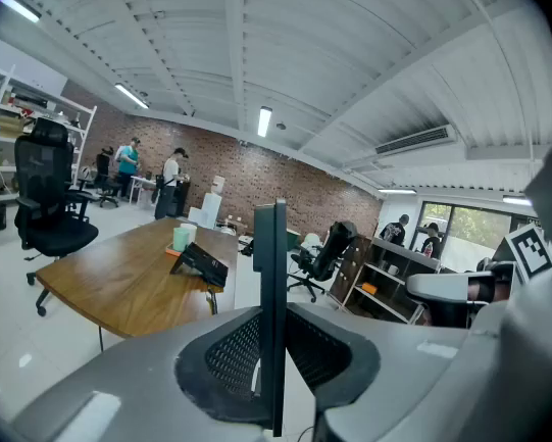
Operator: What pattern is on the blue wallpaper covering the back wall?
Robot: The back wall isn't covered in blue wallpaper; it has a reddish-brown brick look.
Operator: camera to the spot at x=202, y=263 distance pls
In m, please. Roughly is fine. Return JSON.
Robot: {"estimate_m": 0.5}
Operator: closest to cam between pixel x=380, y=221 and pixel x=216, y=207? Return JSON.
Robot: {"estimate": "pixel x=216, y=207"}
Operator: Identify the one closer to the camera: pixel x=159, y=162 or pixel x=323, y=127. Return JSON.
Robot: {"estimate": "pixel x=323, y=127"}
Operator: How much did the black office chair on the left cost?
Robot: Can't tell from the photo.
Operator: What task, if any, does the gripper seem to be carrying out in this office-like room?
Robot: No clear task is under way, as the gripper seems to be holding nothing while it faces the room.
